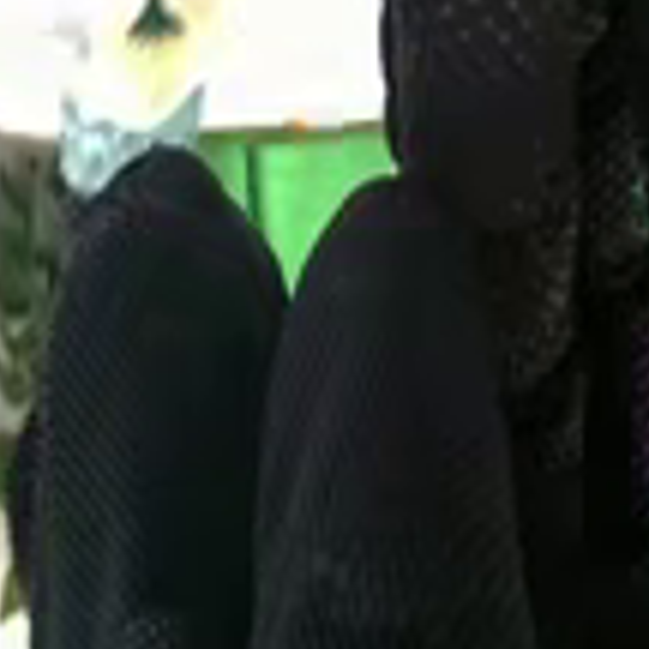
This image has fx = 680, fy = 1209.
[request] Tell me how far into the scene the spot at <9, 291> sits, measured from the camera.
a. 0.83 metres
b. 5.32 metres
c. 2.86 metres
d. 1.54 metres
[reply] c
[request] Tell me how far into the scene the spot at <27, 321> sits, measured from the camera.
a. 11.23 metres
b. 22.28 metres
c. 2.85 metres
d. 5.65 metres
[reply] c
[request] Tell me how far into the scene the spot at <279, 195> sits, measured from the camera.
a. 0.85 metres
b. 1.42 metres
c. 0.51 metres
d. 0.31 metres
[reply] b
